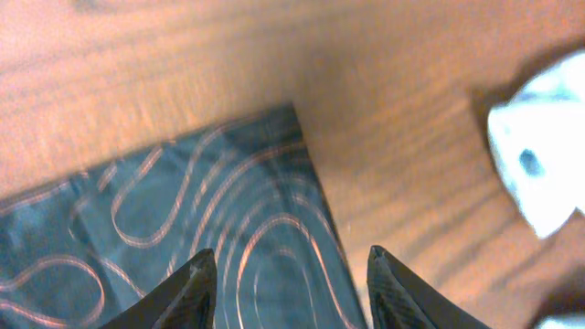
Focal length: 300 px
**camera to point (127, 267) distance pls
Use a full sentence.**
The distance from the camera to point (127, 267) is 185 millimeters.

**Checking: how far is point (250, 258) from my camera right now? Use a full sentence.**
The depth of point (250, 258) is 182 millimeters.

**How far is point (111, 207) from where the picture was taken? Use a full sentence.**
From where the picture was taken, point (111, 207) is about 188 millimeters away.

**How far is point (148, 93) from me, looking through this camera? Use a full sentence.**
Point (148, 93) sits 193 millimeters from the camera.

